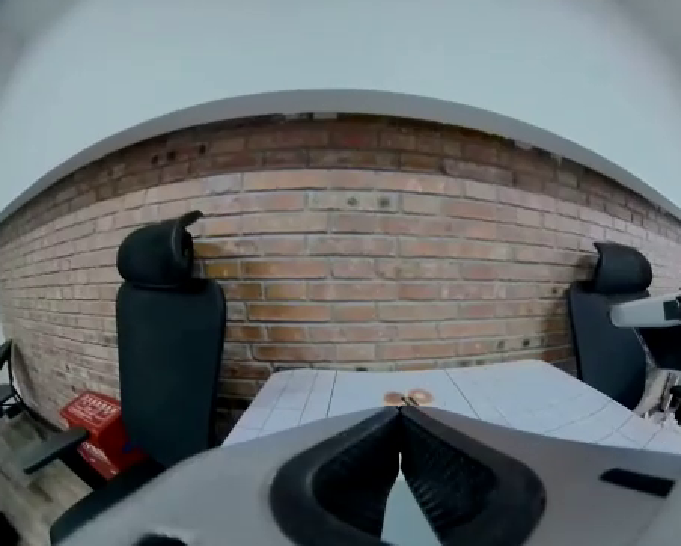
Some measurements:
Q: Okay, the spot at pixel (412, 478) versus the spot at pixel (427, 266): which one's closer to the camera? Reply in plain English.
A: The spot at pixel (412, 478), it seems.
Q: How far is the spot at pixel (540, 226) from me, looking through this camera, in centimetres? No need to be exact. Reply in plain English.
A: Somewhere near 55 centimetres.
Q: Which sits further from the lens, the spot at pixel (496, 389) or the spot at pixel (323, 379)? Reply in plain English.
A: It would be the spot at pixel (323, 379).
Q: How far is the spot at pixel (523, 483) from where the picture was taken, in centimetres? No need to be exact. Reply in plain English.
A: 3 centimetres, roughly.
